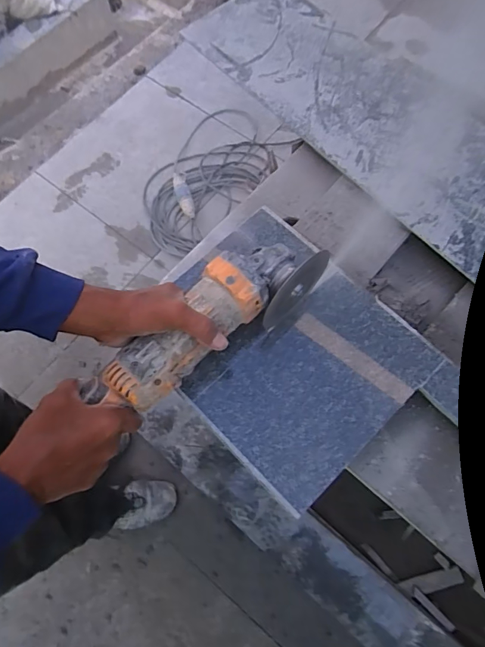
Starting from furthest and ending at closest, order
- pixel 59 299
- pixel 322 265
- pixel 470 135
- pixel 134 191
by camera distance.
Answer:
pixel 134 191 → pixel 470 135 → pixel 322 265 → pixel 59 299

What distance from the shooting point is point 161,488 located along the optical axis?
1.144m

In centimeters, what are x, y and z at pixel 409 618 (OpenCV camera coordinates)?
(39.0, 68.9, 100.1)

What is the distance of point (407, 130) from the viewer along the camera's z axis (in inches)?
24.92

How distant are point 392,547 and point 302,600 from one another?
0.883 feet

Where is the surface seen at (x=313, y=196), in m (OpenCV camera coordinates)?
(0.103, -0.184, 0.622)

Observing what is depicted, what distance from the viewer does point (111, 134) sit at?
163.7cm

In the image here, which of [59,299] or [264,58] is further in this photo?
[264,58]

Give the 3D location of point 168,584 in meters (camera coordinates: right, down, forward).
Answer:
(-0.192, 0.674, 1.108)

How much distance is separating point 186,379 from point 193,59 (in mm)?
1707

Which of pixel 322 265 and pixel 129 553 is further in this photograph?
pixel 129 553

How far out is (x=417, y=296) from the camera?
1.862ft

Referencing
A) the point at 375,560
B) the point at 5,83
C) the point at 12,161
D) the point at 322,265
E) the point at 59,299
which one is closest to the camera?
the point at 59,299

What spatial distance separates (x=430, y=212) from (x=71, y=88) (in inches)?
83.30

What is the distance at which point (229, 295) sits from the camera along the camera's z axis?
44.9cm

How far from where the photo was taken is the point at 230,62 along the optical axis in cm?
68.5

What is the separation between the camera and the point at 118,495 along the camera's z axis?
3.584 ft

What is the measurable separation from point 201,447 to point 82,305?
87.0cm

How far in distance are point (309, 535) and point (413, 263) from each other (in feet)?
2.606

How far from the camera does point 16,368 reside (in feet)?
4.280

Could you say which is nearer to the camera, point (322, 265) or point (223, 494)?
point (322, 265)

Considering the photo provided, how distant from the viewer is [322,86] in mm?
663

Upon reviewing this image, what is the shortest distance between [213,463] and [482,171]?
3.030 feet
